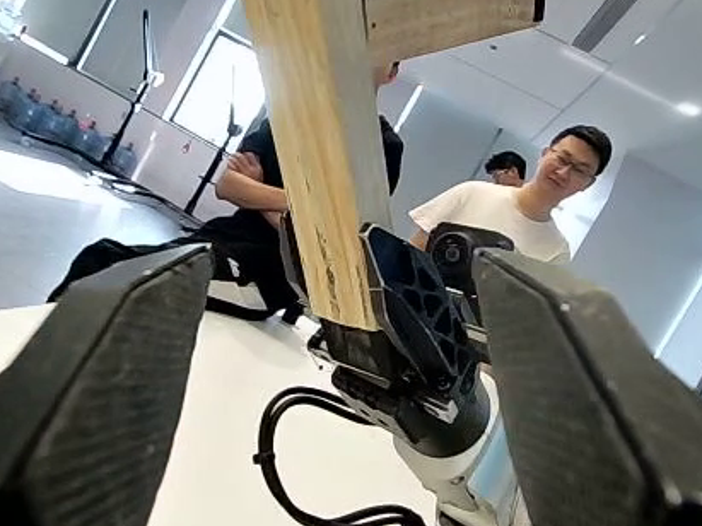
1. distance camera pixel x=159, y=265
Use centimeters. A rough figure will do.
From where the picture was taken, pixel x=159, y=265 is about 8 centimeters away.
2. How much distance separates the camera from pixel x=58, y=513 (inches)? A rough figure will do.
The distance between the lens and pixel x=58, y=513 is 2 inches.
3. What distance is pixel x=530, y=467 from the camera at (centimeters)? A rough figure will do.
The range from the camera to pixel x=530, y=467 is 7 centimeters.
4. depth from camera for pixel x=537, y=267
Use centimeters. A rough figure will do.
Measured from the camera, pixel x=537, y=267 is 8 centimeters away.
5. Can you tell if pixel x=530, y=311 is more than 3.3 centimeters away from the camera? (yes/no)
Yes
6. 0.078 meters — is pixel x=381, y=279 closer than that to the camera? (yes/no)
No
